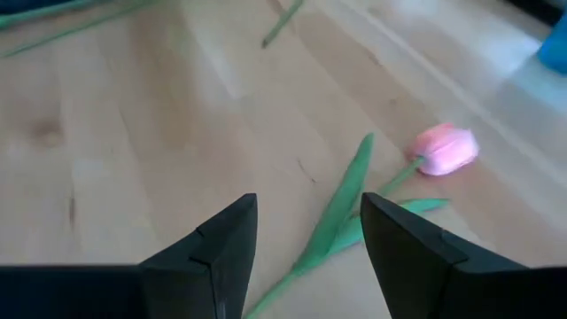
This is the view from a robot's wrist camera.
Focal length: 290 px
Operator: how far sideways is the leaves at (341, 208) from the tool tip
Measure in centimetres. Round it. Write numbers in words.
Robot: Three centimetres right.
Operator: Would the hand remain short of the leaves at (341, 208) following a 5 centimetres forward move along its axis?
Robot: Yep.
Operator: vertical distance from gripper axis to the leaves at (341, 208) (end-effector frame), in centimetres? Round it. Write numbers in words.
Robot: Five centimetres down.
